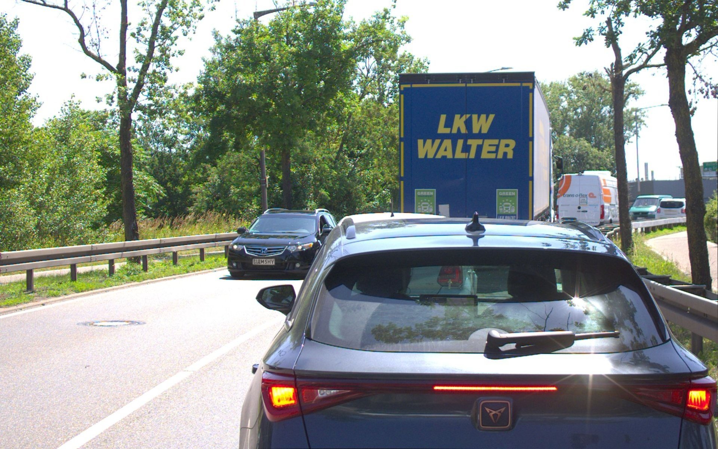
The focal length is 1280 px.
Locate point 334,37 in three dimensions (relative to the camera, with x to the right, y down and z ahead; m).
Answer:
(-0.67, -5.57, 39.32)

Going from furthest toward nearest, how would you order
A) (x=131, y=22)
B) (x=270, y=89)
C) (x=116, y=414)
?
(x=270, y=89) → (x=131, y=22) → (x=116, y=414)

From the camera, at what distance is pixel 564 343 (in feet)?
13.8

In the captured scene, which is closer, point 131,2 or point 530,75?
point 530,75

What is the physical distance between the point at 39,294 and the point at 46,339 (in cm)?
559

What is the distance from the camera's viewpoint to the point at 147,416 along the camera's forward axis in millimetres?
9195

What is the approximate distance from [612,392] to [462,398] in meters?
0.46

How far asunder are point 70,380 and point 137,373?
0.69 metres

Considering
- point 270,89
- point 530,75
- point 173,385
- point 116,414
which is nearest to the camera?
point 116,414

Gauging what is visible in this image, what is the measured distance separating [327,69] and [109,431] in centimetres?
3090

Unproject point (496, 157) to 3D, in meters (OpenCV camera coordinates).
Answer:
(2.63, -1.16, 24.03)

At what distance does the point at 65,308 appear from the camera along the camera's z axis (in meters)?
18.3

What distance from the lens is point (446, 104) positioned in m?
24.2

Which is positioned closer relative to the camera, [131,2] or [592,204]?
[131,2]

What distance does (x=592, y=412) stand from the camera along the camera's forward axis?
3877 mm

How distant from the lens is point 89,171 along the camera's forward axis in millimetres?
38087

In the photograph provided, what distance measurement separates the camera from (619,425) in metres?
3.94

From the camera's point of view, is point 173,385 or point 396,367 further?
point 173,385

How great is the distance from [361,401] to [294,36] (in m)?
35.7

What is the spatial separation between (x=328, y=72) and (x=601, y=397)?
36362 mm

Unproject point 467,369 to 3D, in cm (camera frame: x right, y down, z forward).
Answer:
(35, 47, 403)

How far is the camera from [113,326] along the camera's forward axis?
51.3 feet

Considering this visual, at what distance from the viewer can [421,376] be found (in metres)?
3.96
